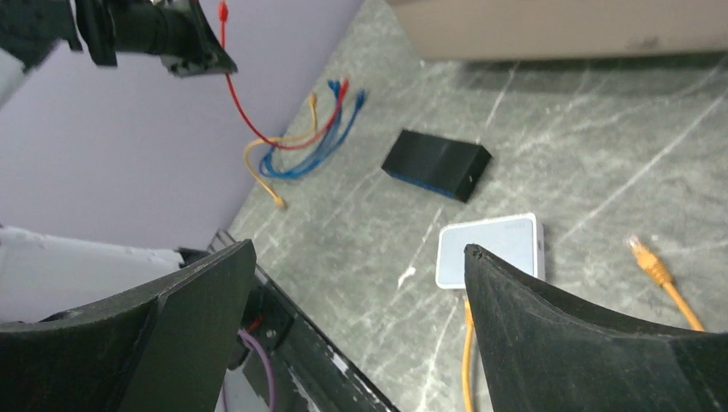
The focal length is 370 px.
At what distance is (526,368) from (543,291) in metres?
0.02

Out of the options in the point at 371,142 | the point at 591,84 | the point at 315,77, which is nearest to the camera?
the point at 591,84

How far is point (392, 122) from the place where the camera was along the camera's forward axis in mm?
593

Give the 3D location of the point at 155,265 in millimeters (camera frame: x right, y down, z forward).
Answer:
(-280, 80, 482)

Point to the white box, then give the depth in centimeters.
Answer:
(506,237), 35.8 centimeters

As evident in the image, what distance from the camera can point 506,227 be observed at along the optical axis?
14.28 inches

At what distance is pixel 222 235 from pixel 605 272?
730 millimetres

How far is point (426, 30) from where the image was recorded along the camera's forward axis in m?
0.45

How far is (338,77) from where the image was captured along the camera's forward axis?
30.94 inches

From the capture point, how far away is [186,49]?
1.533 ft

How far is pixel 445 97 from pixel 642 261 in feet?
1.10

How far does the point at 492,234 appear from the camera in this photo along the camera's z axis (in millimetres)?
369

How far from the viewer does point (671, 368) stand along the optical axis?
0.159 feet

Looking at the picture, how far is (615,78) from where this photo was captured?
0.38 metres

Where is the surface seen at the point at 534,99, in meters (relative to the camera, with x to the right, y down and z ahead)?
(0.191, -0.123, 0.433)

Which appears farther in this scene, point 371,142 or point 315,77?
point 315,77

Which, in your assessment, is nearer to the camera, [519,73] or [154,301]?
[154,301]

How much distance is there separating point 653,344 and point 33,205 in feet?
2.78
